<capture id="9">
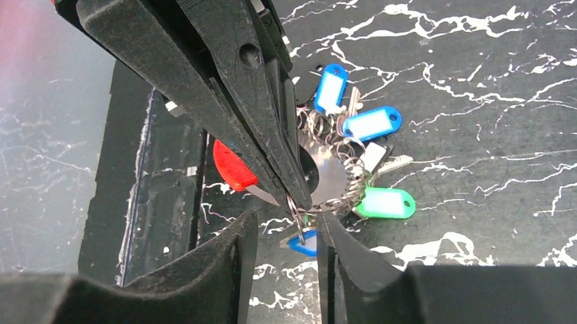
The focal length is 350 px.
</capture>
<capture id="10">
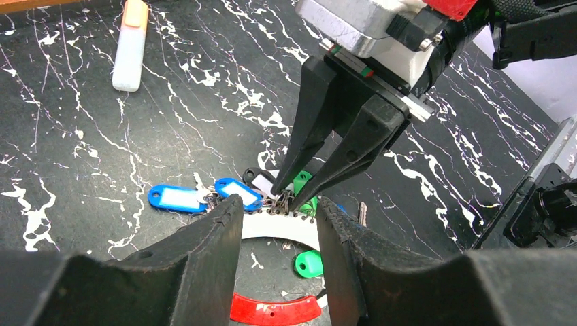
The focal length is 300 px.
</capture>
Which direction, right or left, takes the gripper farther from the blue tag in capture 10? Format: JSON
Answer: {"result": "right"}
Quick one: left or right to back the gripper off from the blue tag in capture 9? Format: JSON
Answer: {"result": "left"}
